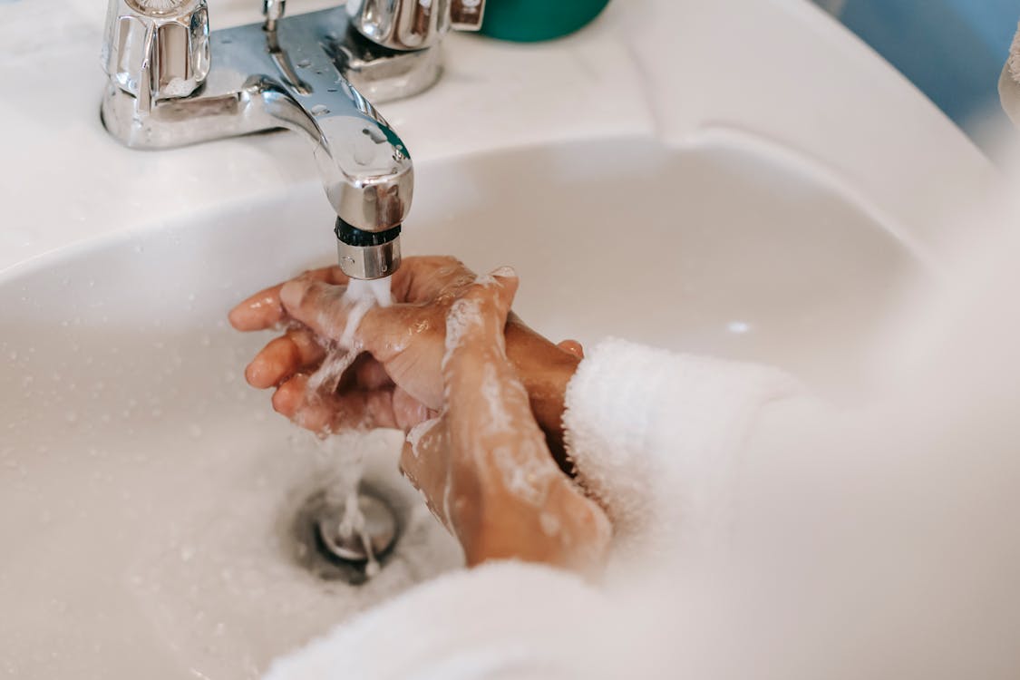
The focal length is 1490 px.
Camera-to-sink drain near 342,539 range?
About 0.829 m.
From the camera's point of view, is the point at 135,63 more than 1.5 m away?
No.
From where this photo was taken, how far away is the point at 261,180?
About 0.748 m.
